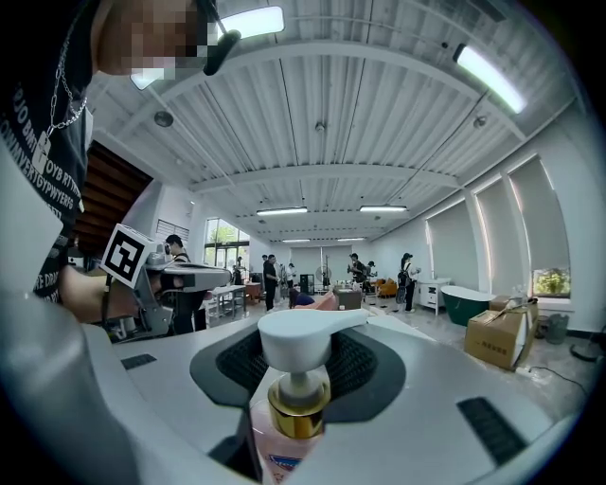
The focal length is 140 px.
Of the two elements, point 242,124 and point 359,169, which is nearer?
point 242,124

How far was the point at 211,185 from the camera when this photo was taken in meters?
2.23

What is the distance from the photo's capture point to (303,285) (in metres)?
5.49

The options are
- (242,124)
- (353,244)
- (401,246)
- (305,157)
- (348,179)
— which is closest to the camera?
(242,124)

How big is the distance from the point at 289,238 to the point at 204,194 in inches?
129.72

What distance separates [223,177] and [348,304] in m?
3.44

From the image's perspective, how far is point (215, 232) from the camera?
5.80 metres

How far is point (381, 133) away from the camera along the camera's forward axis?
1.44 m

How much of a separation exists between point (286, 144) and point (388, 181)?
2.12 meters

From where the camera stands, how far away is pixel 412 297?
9.964ft

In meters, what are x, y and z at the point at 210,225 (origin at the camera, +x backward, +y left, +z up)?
(-5.846, 4.152, 0.904)

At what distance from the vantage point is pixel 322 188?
2.83 metres

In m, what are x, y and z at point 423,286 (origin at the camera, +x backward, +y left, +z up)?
(-2.973, -3.215, -1.076)

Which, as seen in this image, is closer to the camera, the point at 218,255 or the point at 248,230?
the point at 248,230

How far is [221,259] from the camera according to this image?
5.75 meters

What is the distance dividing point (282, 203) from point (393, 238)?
178.11 inches

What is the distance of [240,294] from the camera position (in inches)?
172.78

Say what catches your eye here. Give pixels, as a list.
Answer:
- bottle (295, 409)
